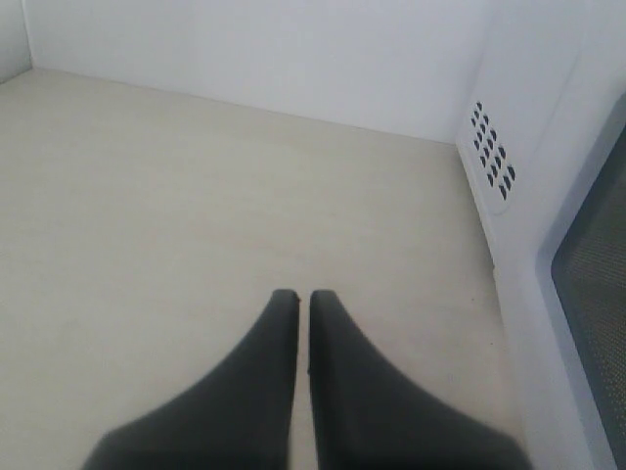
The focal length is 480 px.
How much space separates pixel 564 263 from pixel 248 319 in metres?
0.22

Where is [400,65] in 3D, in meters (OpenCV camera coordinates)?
(0.110, -0.182, 0.594)

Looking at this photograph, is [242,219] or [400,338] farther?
[242,219]

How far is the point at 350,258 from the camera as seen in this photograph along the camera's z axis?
0.43 m

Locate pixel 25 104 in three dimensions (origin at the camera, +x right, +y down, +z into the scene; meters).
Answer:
(-0.345, -0.132, 0.589)

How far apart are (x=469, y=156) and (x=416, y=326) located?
26.9cm

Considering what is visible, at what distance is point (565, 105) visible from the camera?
344 mm

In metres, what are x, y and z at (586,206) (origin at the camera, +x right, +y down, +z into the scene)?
(0.176, -0.005, 0.310)

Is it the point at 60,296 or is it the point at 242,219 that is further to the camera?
the point at 242,219

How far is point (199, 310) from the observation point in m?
0.35

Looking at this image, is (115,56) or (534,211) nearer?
(534,211)

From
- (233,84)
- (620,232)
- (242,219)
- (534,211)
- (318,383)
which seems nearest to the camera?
(318,383)

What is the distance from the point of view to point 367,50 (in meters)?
0.59

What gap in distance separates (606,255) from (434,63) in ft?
1.20

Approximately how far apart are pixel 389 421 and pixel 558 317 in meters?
0.30

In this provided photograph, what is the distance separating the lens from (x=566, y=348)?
0.985 feet

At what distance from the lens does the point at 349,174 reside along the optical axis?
0.55m

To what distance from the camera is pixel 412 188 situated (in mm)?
549

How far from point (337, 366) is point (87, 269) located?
0.34 metres

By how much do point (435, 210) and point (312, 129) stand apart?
0.21 metres

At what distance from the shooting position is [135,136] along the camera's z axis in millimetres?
559

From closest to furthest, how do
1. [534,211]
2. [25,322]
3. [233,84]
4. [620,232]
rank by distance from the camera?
[620,232] < [25,322] < [534,211] < [233,84]

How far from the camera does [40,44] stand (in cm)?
64.7
